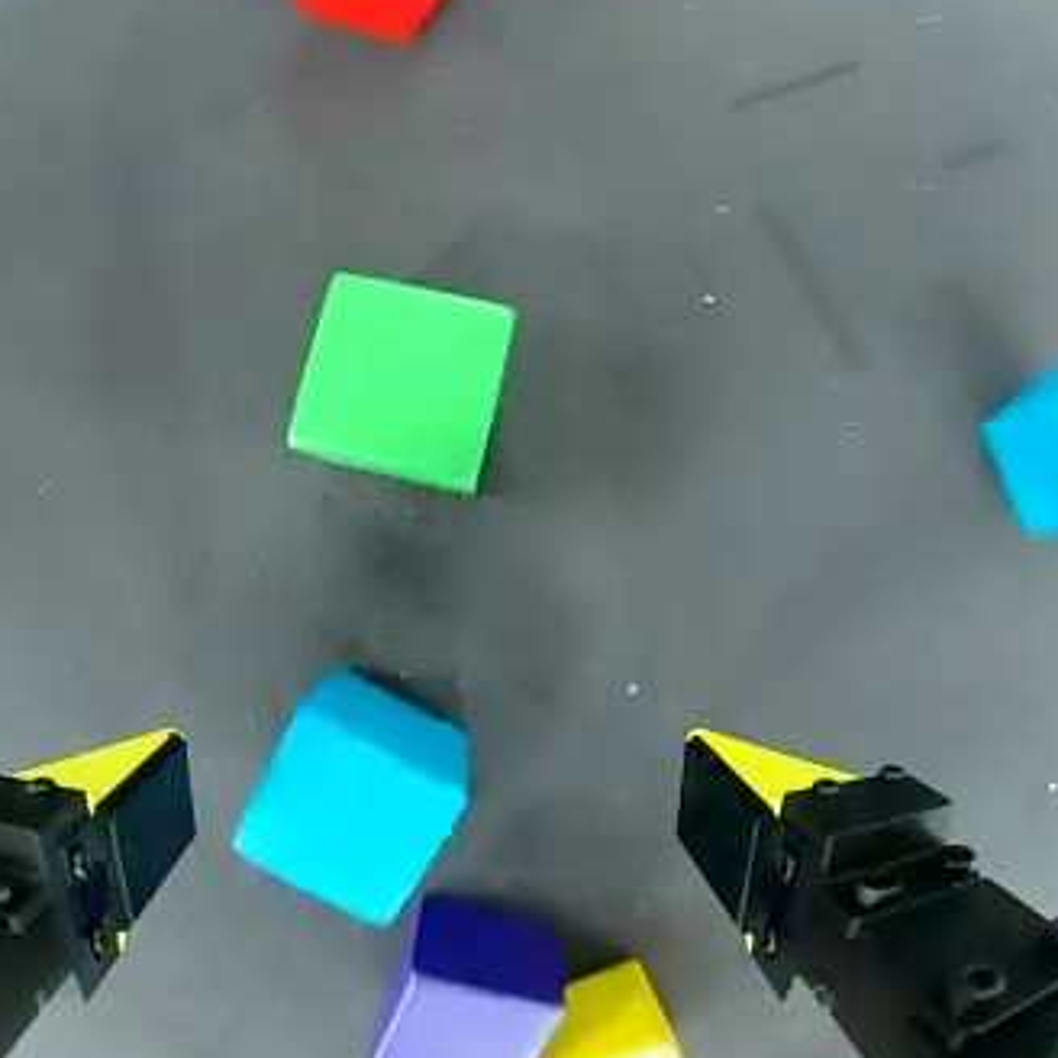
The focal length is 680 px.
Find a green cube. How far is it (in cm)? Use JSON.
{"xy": [398, 395], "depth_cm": 10.0}
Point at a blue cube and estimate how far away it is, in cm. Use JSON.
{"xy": [356, 808], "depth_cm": 9.6}
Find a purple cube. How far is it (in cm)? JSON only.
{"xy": [472, 1011], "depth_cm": 9.5}
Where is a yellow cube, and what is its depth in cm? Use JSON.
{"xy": [614, 1033], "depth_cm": 10.3}
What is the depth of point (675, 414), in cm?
12.8
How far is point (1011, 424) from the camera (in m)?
0.117
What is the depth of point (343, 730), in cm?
9.8
